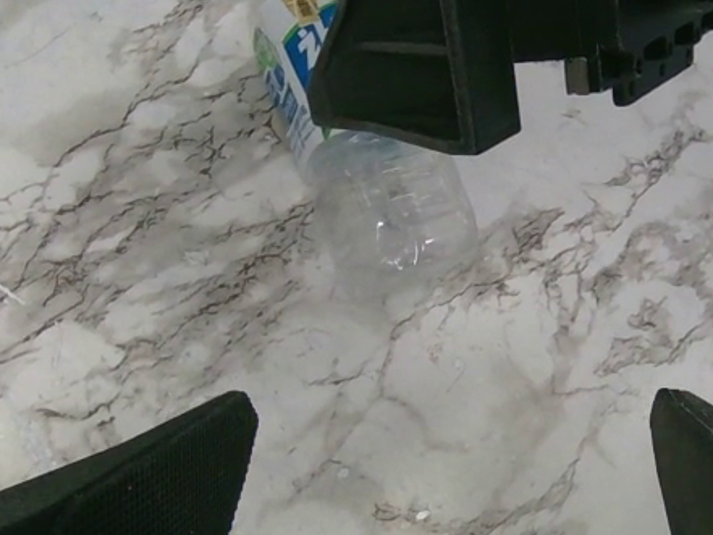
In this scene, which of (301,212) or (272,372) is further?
(301,212)

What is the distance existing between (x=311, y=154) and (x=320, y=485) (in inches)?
6.10

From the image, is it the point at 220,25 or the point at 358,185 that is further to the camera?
the point at 220,25

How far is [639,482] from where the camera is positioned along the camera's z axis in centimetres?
38.0

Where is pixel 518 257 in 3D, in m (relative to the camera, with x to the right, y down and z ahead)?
(0.094, -0.006, 0.397)

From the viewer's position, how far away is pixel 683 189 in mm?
446

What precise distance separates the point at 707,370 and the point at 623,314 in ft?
0.235

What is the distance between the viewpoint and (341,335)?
1.173 feet

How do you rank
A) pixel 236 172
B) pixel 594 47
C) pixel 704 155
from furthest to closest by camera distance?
pixel 704 155
pixel 236 172
pixel 594 47

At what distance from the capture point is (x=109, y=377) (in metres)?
0.325

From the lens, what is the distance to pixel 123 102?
1.181 feet

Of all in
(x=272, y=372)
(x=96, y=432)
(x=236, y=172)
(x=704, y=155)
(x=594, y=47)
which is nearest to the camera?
(x=594, y=47)

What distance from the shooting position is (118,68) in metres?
0.364

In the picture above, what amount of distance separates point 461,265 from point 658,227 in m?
0.147

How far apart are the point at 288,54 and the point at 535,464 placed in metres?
0.241

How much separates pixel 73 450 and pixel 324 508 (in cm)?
11.0

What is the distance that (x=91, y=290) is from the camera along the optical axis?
0.333 metres

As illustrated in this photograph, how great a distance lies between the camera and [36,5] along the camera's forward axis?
1.185 feet

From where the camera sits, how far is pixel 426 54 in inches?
7.01

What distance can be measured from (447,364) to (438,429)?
34mm

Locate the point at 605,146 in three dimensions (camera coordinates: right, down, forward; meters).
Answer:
(0.160, -0.079, 0.437)

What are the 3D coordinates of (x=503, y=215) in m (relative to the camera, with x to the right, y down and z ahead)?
(0.086, -0.030, 0.402)

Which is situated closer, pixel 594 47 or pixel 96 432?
pixel 594 47
